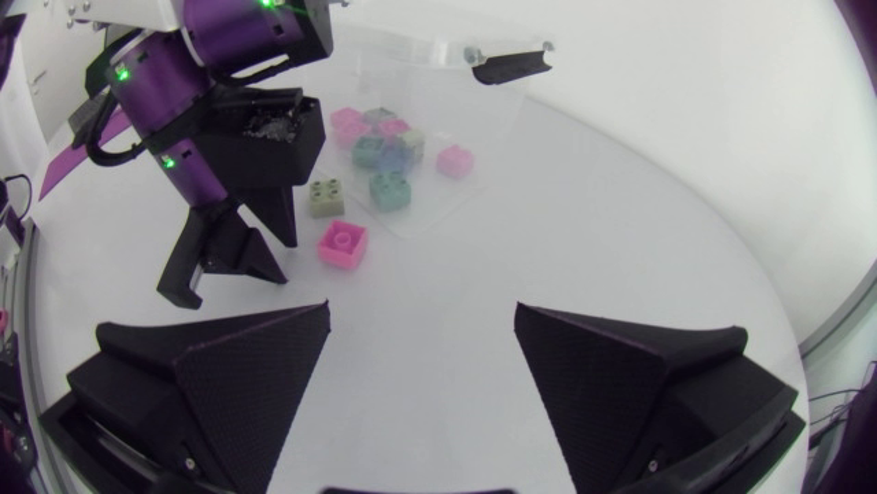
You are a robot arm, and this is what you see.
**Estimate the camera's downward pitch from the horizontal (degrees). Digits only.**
49

